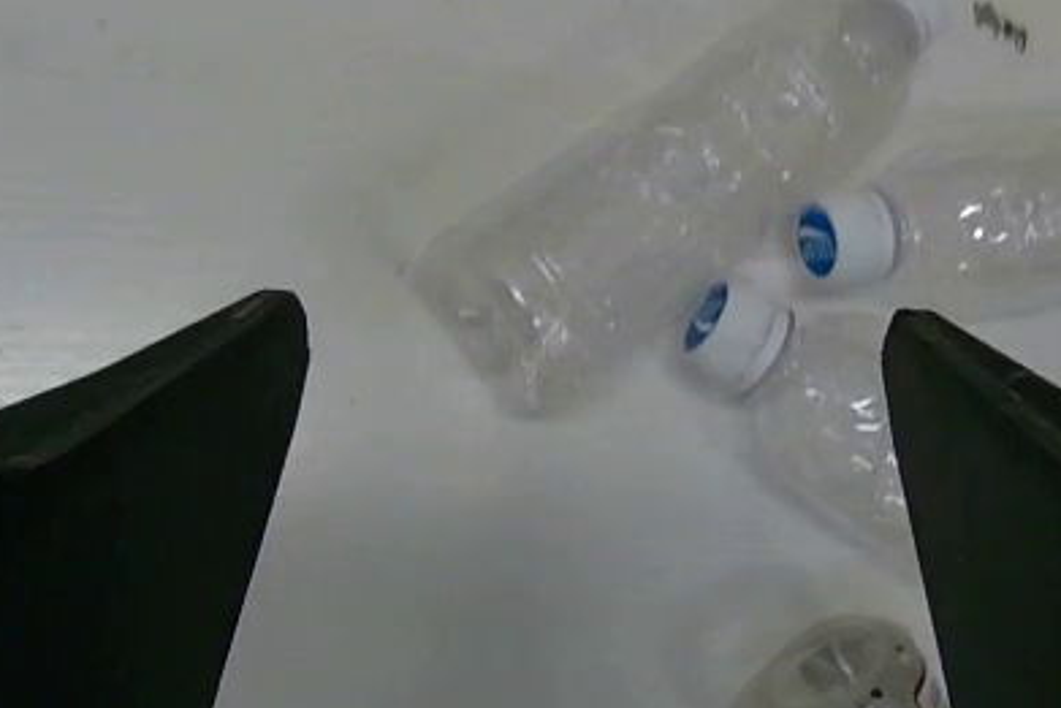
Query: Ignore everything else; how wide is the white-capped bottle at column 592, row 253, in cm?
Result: 7 cm.
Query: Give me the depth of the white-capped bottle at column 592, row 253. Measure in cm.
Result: 36 cm.
